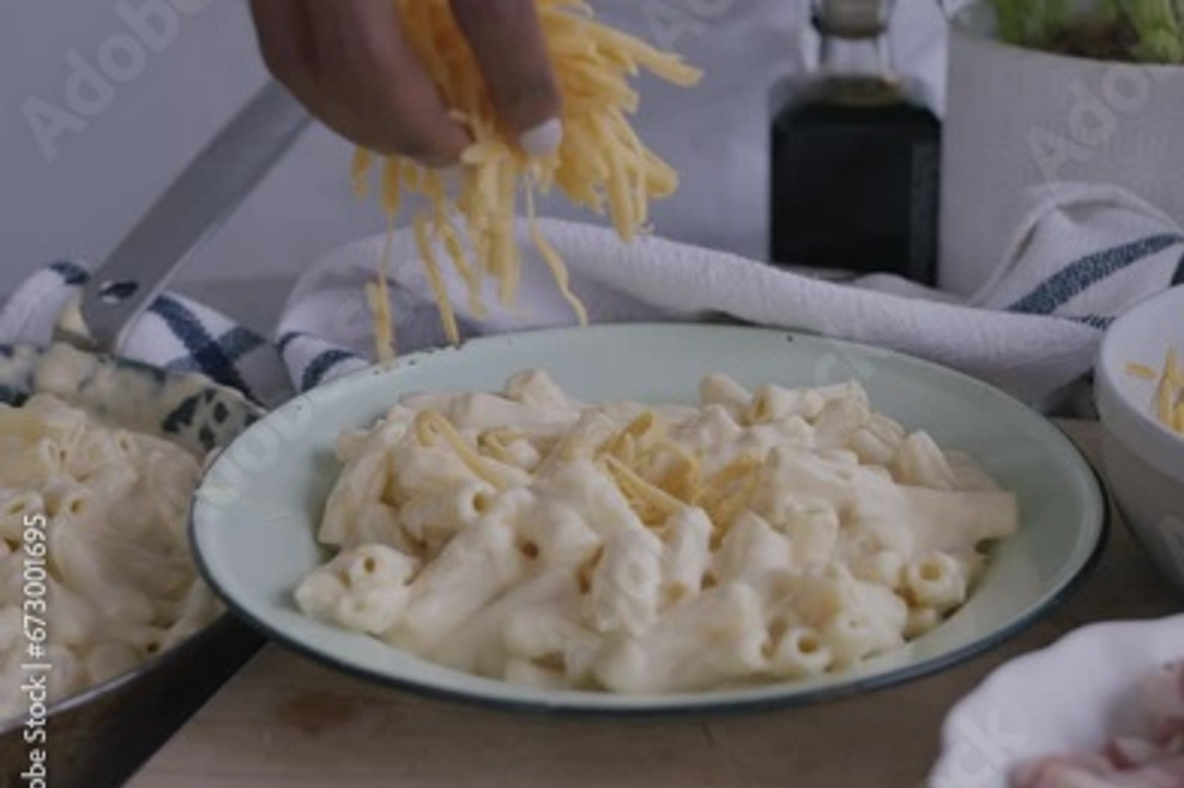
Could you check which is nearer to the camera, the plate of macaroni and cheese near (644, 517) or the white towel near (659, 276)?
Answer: The plate of macaroni and cheese.
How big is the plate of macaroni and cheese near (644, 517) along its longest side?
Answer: Around 24.4 cm.
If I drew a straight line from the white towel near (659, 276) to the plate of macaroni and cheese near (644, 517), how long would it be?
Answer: Around 16.9 cm.
